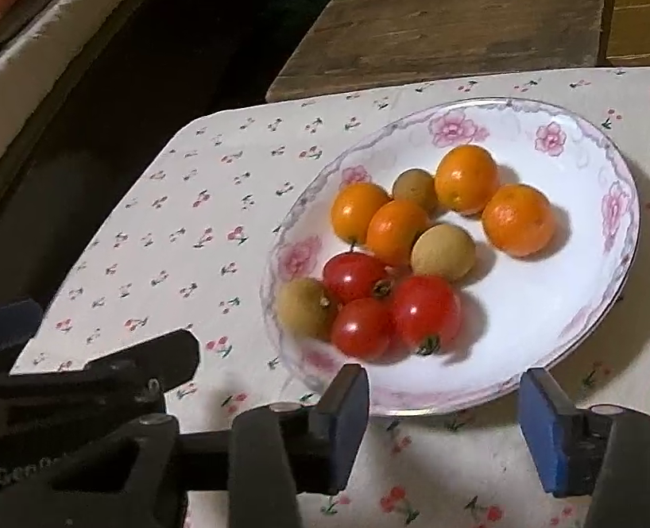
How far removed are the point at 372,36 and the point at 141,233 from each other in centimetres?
24.9

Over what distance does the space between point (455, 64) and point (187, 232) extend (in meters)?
0.23

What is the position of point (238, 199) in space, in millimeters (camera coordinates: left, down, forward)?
(63, -45, 422)

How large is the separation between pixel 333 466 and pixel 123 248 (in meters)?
0.39

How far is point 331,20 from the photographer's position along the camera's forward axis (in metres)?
0.53

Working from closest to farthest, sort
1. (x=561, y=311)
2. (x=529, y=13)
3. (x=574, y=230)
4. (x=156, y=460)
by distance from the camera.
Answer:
1. (x=156, y=460)
2. (x=561, y=311)
3. (x=574, y=230)
4. (x=529, y=13)

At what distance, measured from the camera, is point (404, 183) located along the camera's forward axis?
30.6 centimetres

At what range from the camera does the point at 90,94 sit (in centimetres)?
55.1

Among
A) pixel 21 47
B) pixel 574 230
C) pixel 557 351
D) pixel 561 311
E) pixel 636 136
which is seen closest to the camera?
pixel 557 351

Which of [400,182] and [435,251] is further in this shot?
[400,182]

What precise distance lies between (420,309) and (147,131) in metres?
0.47

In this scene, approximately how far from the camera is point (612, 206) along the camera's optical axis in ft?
0.78

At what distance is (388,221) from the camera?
0.935 feet

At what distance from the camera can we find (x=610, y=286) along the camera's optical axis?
0.685 feet

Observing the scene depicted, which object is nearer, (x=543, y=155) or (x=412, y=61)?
(x=543, y=155)

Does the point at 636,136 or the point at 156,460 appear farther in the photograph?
the point at 636,136

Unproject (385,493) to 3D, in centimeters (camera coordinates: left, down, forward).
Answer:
(-2.3, 9.8, 23.9)

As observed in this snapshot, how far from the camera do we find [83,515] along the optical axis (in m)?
0.06

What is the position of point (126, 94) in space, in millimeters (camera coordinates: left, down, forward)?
(218, -176, 593)

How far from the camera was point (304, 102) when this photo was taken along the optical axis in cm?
45.8

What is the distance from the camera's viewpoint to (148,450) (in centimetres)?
8.2

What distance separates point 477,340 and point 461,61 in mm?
233

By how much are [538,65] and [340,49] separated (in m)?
0.19
